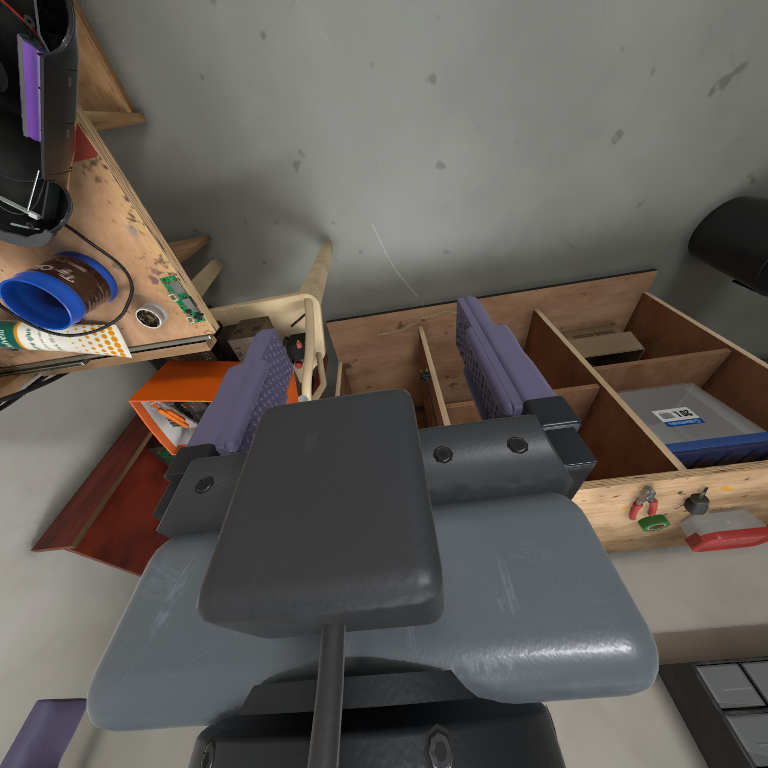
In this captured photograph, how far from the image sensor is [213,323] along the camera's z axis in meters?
0.392

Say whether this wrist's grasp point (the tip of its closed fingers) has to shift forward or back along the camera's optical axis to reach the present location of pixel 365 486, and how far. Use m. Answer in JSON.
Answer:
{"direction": "back", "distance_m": 0.113}

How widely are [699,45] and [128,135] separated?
4.771ft

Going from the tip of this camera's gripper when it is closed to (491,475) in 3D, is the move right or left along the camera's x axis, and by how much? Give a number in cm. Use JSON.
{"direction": "right", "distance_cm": 3.2}

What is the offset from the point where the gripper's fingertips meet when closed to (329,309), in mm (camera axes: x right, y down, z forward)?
(-206, -267, 960)

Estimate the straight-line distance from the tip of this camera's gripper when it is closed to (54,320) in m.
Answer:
0.382

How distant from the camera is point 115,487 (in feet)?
2.764

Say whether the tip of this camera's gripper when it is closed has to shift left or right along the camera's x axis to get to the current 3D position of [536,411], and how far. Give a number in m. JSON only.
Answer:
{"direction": "right", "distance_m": 0.053}

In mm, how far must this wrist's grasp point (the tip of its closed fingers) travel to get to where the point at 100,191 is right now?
340

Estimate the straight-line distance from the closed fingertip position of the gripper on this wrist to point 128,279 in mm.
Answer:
355

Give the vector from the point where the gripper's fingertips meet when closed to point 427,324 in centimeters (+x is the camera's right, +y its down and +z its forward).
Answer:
(18.7, -21.7, 100.7)

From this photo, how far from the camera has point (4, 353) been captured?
1.305 ft

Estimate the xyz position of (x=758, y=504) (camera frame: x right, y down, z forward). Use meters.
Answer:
(0.939, 0.302, 0.712)

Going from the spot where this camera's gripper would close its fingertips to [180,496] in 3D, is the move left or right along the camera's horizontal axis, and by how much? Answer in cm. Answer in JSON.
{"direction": "left", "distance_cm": 4.3}

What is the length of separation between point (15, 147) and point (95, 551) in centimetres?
98.3

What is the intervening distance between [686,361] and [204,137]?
152.4cm

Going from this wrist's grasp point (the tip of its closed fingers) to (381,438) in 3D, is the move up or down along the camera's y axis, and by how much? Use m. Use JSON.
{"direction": "down", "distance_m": 0.036}

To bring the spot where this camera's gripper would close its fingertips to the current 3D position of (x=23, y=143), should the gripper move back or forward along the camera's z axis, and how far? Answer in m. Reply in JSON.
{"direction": "forward", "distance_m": 0.091}

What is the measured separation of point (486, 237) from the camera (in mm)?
966

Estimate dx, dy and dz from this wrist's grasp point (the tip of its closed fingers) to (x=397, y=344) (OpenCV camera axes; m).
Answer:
(0.066, -0.144, 1.066)
